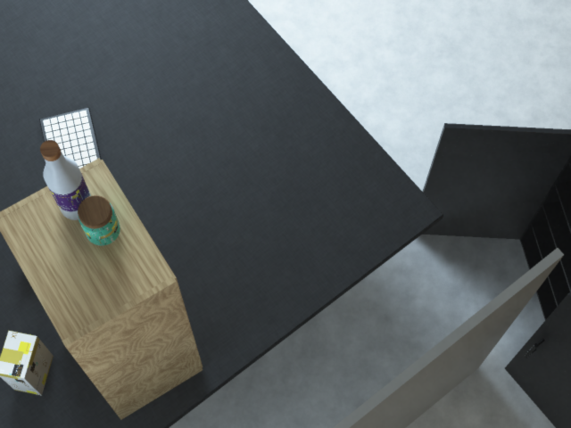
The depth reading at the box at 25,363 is 7 feet.
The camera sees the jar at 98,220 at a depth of 6 feet.
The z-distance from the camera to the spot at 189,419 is 10 feet.
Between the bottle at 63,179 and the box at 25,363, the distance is 2 feet.
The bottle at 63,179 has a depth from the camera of 6 feet.
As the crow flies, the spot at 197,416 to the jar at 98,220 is 5 feet.
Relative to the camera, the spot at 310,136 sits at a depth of 9 feet.
